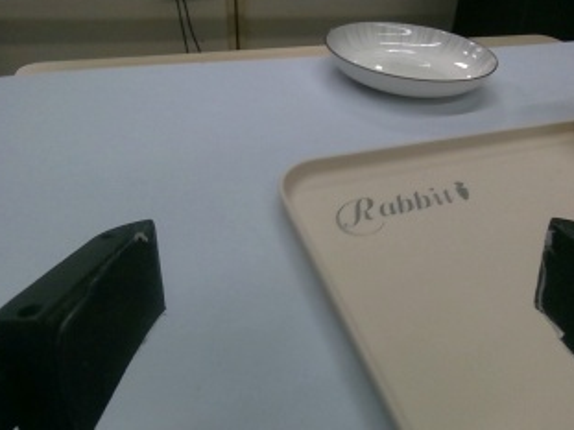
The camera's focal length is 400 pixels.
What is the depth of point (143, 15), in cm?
132.8
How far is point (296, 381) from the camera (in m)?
0.171
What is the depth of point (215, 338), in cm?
18.4
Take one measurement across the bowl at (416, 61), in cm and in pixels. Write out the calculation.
Real size ≈ 16.9 cm
Opposite edges: (329, 49), (492, 72)
Apparent size = √((492 − 329)² + (72 − 49)²) = 165 px
